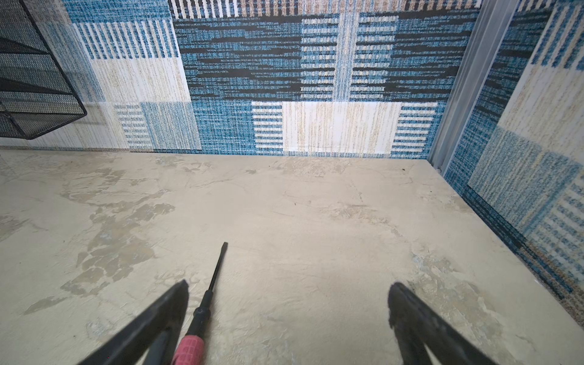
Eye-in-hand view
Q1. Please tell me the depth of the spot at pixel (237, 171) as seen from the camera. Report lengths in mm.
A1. ~423 millimetres

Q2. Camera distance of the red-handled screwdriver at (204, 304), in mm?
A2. ~203 millimetres

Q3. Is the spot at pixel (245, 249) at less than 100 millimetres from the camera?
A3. No

